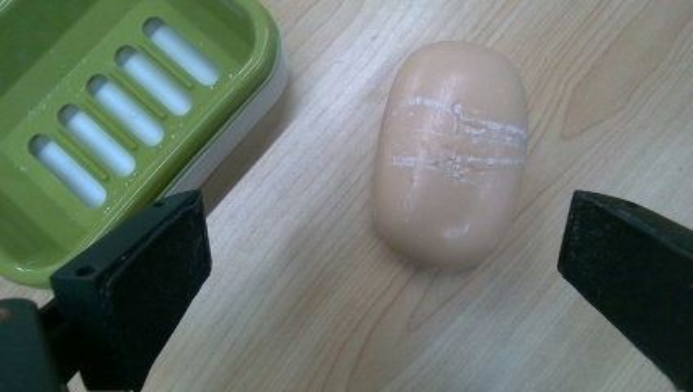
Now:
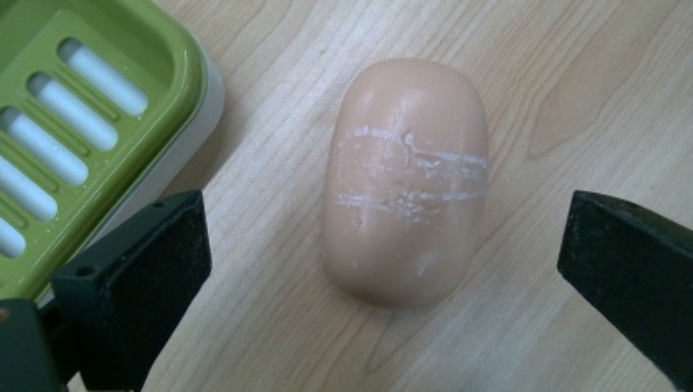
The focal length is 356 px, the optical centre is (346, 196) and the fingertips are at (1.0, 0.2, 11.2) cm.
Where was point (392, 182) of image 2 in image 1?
[442, 146]
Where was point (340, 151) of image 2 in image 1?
[394, 118]
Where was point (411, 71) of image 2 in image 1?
[458, 50]
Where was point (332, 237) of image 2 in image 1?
[385, 195]
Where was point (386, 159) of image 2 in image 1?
[437, 125]
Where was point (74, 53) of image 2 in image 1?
[156, 30]
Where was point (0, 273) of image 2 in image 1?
[83, 220]
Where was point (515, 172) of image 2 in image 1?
[549, 150]
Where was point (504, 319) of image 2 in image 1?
[538, 286]
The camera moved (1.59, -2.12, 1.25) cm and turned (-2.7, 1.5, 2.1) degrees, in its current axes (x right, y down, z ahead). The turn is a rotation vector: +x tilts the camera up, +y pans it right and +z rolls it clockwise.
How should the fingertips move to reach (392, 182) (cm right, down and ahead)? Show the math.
Same point in image 1: (442, 146)
Lens distortion: small
Without the rotation = (442, 146) rotated by (2.7, -1.5, -2.1) degrees = (431, 126)
Disparity in y = 126 - 182 = -56 px
Pixels from centre = 126 - 196 = -70 px
Depth = (focal length × move down - pixels from centre × move ahead) / disparity = (356 × (-2.12) - (-70) × 1.25) / (-56) = (-754.72 - (-87.5)) / (-56) = -667.22 / (-56) = 11.9 cm
Right of the camera = (x - centre x) × depth / focal length = (392 - 346) × 11.9 / 356 = 1.5 cm
Down from the camera = (y - centre y) × depth / focal length = (182 - 196) × 11.9 / 356 = -0.5 cm
Offset = (right, down, depth) - fingertips = (1.5, -0.5, 11.9) - (1.0, 0.2, 11.2) = (0.5, -0.7, 0.7) cm
Between the fingers? maybe
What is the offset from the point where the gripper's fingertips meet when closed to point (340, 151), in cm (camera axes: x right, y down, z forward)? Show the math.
Same point in image 1: (394, 118)
Lens distortion: small
Without the rotation = (394, 118) rotated by (2.7, -1.5, -2.1) degrees = (382, 99)
Disparity in y = 99 - 151 = -52 px
Pixels from centre = 99 - 196 = -97 px
Depth = (focal length × move down - pixels from centre × move ahead) / disparity = (356 × (-2.12) - (-97) × 1.25) / (-52) = (-754.72 - (-121.25)) / (-52) = -633.47 / (-52) = 12.2 cm
Right of the camera = (x - centre x) × depth / focal length = (340 - 346) × 12.2 / 356 = -0.2 cm
Down from the camera = (y - centre y) × depth / focal length = (151 - 196) × 12.2 / 356 = -1.5 cm
Offset = (right, down, depth) - fingertips = (-0.2, -1.5, 12.2) - (1.0, 0.2, 11.2) = (-1.2, -1.7, 1.0) cm
Between the fingers? no
